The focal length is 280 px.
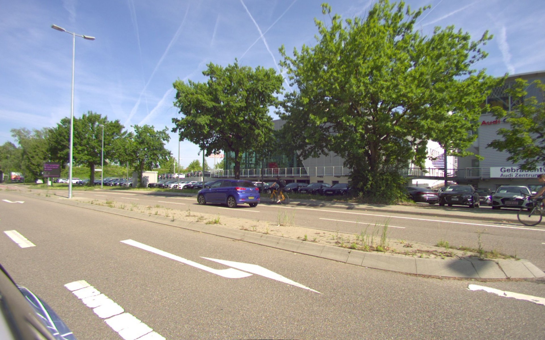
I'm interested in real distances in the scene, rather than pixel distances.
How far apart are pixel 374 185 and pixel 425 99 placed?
6107 millimetres

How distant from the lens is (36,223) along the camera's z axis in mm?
9104

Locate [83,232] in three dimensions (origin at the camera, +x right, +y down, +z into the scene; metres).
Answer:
(-4.88, 1.63, 7.48)

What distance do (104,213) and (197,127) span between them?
491 inches

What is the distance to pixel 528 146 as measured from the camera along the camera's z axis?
12832 mm

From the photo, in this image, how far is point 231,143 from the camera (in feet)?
94.0

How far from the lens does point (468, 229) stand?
8.67 meters

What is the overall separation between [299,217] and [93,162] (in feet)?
166

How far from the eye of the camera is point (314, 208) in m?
16.4

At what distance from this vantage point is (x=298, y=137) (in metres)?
22.0

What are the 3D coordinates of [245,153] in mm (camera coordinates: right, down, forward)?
(-2121, -1383, 25770)

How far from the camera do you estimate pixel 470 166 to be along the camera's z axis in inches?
1329

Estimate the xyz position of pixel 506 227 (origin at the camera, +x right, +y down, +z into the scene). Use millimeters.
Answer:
(7866, 1878, 9365)

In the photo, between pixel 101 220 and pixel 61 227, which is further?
pixel 101 220

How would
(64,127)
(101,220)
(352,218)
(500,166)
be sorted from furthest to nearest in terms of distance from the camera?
(64,127) > (500,166) > (352,218) > (101,220)

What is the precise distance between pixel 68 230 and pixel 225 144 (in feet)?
73.2

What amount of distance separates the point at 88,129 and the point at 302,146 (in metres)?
50.1

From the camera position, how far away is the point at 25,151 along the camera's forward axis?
7737 centimetres

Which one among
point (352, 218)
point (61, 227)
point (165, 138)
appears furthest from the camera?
point (165, 138)

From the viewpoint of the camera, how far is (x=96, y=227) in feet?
27.2

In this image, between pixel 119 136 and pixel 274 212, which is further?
pixel 119 136

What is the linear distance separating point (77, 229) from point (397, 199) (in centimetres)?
1734
